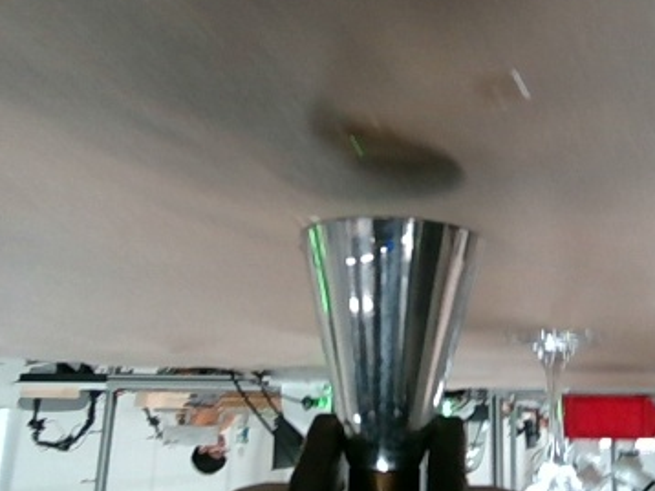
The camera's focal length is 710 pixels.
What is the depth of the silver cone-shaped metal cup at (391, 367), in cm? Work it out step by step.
Physical size ≈ 5.0 cm
Edge pixels: (391, 218), (391, 469)
Size in the image = 469 − 218 = 251 px
Distance from the camera = focal length × physical size ÷ size in the image = 710 × 5.0 ÷ 251 = 14.1 cm
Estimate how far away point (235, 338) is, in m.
0.54
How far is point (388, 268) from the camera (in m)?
0.15
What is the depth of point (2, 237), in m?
0.22
